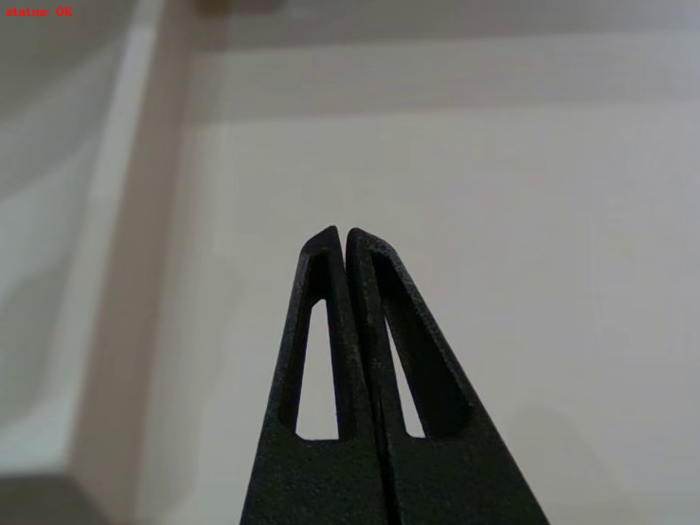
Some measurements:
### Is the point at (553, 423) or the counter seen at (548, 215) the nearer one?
The nearer one is the point at (553, 423).

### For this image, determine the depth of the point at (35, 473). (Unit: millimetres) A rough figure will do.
175 mm, roughly.

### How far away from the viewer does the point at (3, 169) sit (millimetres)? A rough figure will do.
Around 393 mm.

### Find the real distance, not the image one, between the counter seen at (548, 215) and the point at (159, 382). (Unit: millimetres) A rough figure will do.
I get 210 mm.

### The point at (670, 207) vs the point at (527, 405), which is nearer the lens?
Should be the point at (527, 405).

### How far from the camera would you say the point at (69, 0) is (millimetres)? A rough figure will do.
Close to 380 mm.

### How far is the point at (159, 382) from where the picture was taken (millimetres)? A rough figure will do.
Around 260 mm.

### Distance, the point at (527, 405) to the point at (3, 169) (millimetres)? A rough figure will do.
That's roughly 356 mm.

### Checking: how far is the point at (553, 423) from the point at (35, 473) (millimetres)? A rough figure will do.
Approximately 192 mm.

